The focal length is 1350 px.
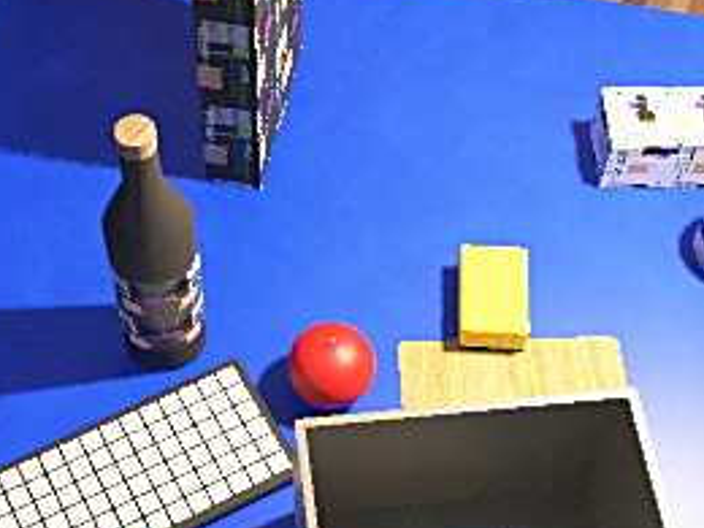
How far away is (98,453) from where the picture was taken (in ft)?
3.80

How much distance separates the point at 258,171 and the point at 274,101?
0.238 ft

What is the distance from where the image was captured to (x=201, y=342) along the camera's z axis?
1225mm

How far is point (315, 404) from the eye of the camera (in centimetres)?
118.2

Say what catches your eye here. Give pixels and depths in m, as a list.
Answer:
- bottle [152,255]: 1.067 m
- sponge [491,299]: 1.237 m

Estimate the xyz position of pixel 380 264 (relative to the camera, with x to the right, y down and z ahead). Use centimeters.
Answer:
(2.7, 0.0, 129.8)

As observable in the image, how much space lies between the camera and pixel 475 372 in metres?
1.24

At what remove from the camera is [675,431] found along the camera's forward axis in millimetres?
1212

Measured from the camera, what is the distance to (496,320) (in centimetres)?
122.4

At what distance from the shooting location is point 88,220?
1.31 m

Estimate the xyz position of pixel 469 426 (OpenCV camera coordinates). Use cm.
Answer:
(9.0, 12.5, 104.5)

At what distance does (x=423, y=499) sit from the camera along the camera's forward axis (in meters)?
1.15
